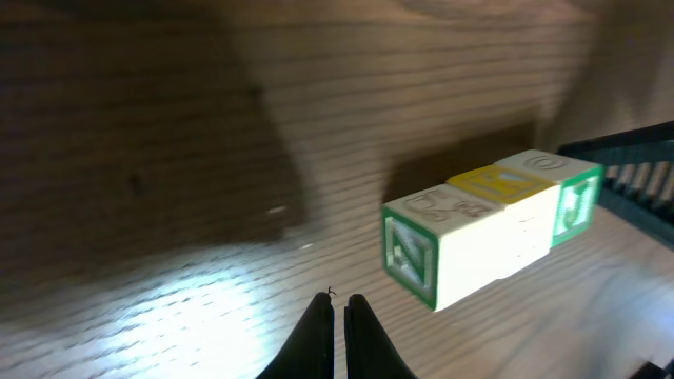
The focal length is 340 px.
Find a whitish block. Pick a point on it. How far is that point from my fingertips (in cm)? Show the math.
Where the fingertips would meet: at (336, 311), depth ≈ 9.5 cm
Whitish block: at (576, 175), depth ≈ 13.0 cm
Ahead = object depth - fingertip depth = 13.0 - 9.5 = 3.5 cm
Right of the fingertips ≈ 9.2 cm
Down from the fingertips ≈ -3.9 cm
Straight-line distance = sqrt(ahead^2 + right^2 + down^2) = sqrt(3.5^2 + 9.2^2 + (-3.9)^2) = 10.6 cm
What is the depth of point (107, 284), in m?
0.087
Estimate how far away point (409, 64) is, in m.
0.114
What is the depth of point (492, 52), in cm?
13.1
